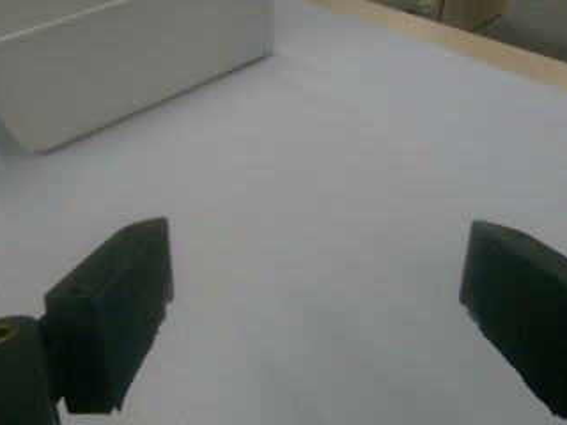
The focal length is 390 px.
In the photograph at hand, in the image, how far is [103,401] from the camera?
0.066 meters

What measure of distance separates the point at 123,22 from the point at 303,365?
0.281 metres

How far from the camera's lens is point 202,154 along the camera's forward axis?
308 mm

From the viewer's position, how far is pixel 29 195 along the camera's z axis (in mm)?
289

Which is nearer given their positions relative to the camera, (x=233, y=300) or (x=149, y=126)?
(x=233, y=300)

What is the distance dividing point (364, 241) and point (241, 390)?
113 mm

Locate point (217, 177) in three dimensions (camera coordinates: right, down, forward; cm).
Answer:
(-5.0, -2.6, 29.0)

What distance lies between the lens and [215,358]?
0.652ft

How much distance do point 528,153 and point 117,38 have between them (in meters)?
0.327

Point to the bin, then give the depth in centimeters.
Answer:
(110, 61), 30.7 centimeters

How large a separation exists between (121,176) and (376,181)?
0.634 feet

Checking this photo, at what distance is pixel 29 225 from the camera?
0.268 metres

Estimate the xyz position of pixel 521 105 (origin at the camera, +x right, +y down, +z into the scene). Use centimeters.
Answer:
(20.2, -9.1, 32.6)

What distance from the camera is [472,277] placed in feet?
0.309

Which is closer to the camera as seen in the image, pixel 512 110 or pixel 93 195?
pixel 93 195

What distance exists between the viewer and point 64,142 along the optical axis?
0.323 metres

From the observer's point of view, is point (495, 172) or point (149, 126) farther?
point (149, 126)

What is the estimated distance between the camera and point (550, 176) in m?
0.268
